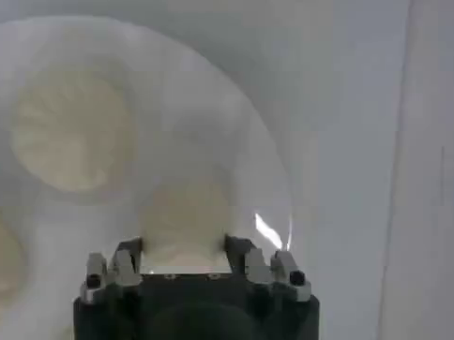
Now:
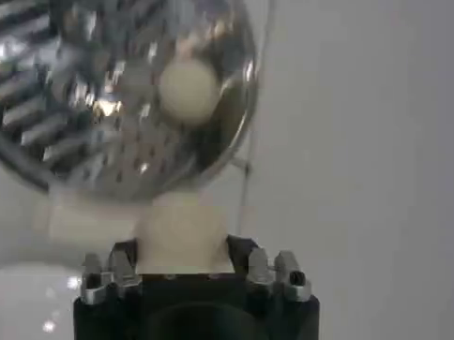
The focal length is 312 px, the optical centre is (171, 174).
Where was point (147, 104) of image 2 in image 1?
out of view
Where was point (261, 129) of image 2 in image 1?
out of view
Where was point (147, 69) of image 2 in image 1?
out of view
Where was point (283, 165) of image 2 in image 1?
out of view
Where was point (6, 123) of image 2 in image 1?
out of view
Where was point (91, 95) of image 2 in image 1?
out of view
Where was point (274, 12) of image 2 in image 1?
out of view
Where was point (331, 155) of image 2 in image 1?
out of view
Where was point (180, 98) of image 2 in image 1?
out of view
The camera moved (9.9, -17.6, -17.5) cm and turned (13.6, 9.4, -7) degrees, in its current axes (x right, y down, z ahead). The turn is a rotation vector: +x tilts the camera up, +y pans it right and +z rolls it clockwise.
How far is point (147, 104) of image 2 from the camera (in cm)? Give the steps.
Match in image 1: out of view, so can't triangulate
Depth by eye ≈ 35.4 cm
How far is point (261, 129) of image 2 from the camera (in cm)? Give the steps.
Match in image 1: out of view, so can't triangulate
Depth by eye ≈ 59.8 cm
